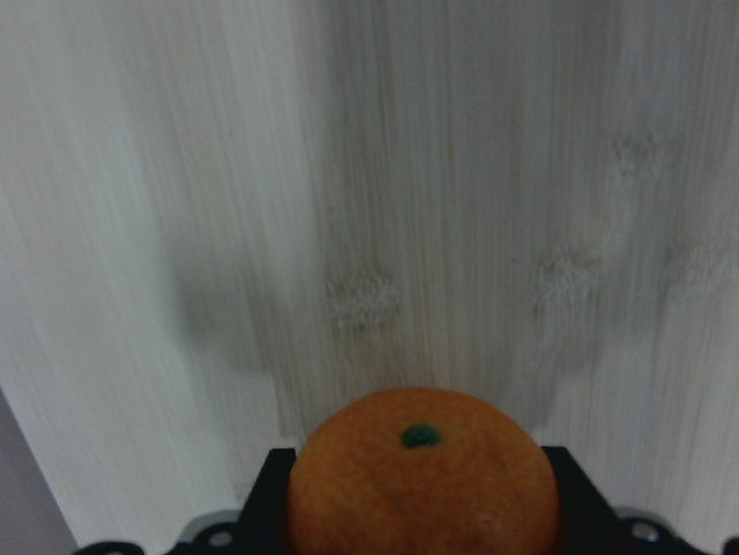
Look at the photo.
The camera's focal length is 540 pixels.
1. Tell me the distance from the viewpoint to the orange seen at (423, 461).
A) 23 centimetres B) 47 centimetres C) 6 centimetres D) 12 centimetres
D
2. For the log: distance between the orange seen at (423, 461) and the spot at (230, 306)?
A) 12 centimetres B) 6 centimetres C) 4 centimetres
B
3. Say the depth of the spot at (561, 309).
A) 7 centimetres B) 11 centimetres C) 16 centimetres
C
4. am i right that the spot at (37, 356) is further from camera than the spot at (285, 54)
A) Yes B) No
A
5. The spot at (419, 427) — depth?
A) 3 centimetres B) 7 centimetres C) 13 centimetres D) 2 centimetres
C
